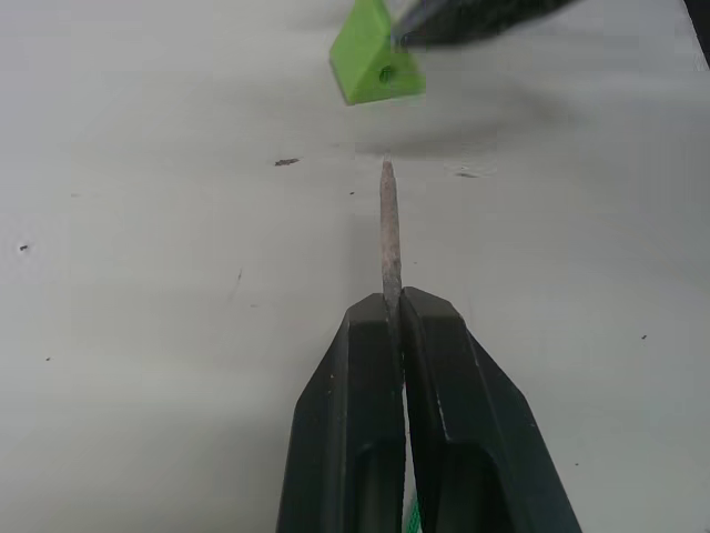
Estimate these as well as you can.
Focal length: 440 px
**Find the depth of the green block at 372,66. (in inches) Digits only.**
6.0

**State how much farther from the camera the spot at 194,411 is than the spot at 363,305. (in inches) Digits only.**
1.0

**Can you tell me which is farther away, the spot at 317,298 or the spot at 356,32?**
spot at 356,32

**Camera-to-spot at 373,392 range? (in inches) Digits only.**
2.5

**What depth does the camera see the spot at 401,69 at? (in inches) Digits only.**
6.3

